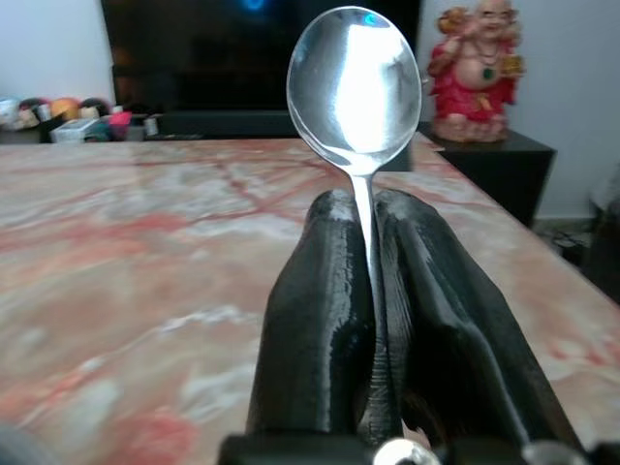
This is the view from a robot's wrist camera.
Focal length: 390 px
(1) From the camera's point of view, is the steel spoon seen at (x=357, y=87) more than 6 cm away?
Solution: yes
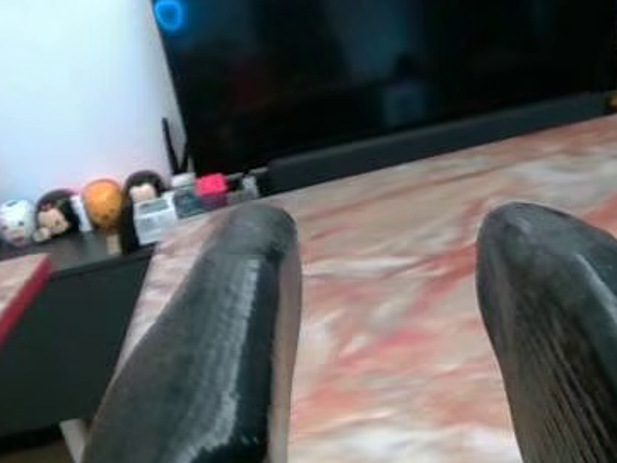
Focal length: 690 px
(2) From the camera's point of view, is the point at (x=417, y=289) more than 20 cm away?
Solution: yes
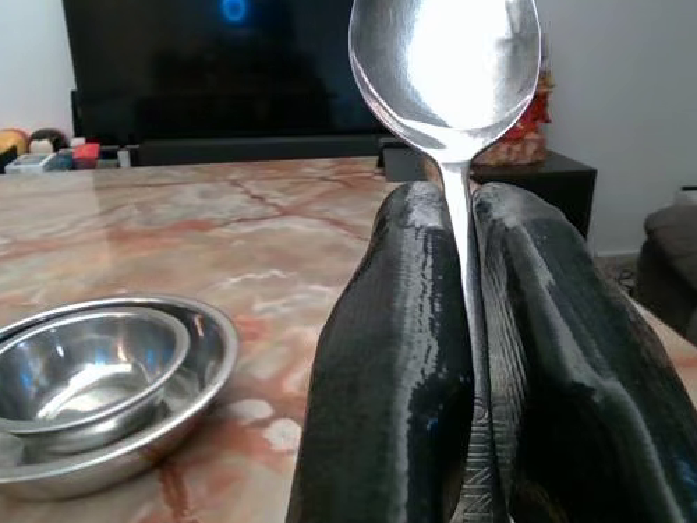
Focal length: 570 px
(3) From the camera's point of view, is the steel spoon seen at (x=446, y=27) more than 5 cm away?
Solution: yes
